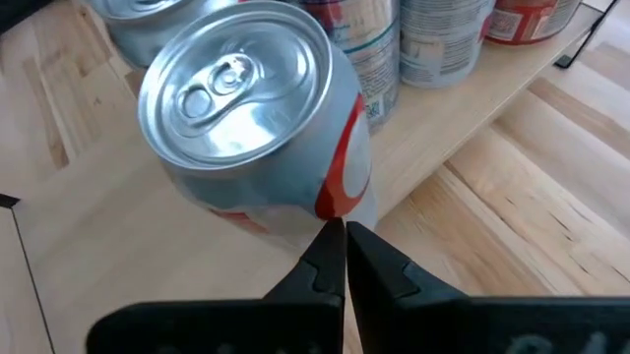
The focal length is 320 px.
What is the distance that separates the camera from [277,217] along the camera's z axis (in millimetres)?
98

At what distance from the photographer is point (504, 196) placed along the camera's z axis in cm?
21.8

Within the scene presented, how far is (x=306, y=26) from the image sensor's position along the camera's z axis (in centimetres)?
8.7

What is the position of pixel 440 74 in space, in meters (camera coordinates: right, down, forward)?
(0.073, -0.063, 0.193)

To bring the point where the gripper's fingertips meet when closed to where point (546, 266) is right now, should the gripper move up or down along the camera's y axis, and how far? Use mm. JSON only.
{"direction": "down", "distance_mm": 37}

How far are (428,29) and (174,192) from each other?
18.9 cm

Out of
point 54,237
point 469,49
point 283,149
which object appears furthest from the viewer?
point 54,237

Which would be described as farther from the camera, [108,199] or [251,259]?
[108,199]

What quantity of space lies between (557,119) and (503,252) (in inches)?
4.27

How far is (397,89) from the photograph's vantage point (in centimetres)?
19.6

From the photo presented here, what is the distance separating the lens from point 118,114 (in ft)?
1.08

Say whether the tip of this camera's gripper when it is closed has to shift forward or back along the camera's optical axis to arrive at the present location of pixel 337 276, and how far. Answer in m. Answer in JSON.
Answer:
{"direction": "back", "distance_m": 0.043}

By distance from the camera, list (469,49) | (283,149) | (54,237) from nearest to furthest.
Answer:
(283,149) < (469,49) < (54,237)

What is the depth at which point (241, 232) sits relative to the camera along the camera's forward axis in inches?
7.87

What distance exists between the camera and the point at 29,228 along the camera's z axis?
238mm

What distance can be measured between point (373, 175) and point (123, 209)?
177 millimetres

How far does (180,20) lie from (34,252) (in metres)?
0.23

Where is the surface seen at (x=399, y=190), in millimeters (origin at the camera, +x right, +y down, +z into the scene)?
(47, 8, 190)

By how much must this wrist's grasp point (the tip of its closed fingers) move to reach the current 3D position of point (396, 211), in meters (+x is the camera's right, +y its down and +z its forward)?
(0.044, 0.006, 0.120)

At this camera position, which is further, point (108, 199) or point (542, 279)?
point (108, 199)

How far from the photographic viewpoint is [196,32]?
0.09 m

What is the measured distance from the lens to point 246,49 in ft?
0.29

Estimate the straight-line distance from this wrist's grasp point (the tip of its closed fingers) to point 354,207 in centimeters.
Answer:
1.0

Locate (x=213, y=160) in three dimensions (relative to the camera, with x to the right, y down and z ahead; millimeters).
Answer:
(-27, -4, 81)

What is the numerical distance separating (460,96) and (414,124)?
0.113 ft

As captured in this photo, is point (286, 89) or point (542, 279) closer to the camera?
point (286, 89)

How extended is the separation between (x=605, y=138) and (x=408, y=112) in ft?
0.46
